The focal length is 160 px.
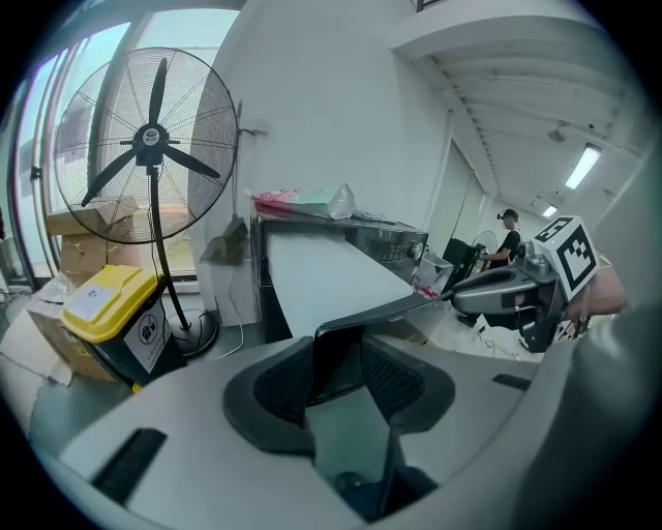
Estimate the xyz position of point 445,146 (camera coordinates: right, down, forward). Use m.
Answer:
(1.442, -1.484, 1.455)

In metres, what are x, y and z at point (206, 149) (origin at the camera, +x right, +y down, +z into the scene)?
(-0.563, -0.508, 0.494)

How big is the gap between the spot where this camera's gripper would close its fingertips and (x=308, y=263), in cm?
10.0

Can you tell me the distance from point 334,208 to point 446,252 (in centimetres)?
278.5

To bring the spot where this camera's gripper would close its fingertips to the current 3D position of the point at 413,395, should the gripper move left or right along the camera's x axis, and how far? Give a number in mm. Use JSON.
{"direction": "right", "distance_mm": 27}

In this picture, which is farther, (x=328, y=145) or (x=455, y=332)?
(x=455, y=332)

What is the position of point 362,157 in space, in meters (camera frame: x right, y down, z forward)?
(0.229, -0.791, 1.039)

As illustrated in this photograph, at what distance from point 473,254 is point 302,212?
294.8 centimetres

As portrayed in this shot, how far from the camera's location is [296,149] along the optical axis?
808 mm

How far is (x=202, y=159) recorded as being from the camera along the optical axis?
1.650 feet

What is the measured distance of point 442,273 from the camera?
1440mm

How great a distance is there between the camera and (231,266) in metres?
0.75

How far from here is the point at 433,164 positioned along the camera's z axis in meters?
1.49

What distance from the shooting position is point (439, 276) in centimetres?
141.5

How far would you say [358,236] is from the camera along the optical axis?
35.8 centimetres

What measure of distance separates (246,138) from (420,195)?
1763 mm

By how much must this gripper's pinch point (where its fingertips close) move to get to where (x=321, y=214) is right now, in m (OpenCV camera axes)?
(-0.032, -0.159, 0.225)

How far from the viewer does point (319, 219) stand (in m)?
0.33

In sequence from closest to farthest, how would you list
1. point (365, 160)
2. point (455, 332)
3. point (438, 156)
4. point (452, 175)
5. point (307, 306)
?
point (307, 306), point (365, 160), point (438, 156), point (455, 332), point (452, 175)

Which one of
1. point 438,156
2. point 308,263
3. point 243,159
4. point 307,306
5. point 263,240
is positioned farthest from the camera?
point 438,156

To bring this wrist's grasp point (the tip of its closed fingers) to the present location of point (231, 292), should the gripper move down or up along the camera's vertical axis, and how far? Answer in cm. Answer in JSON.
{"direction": "down", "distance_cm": 12.0}

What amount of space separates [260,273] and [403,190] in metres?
1.60

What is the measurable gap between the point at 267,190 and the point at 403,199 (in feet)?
4.29

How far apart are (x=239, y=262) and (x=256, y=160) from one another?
570 millimetres

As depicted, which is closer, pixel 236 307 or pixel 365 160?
pixel 236 307

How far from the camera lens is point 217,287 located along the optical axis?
2.489 ft
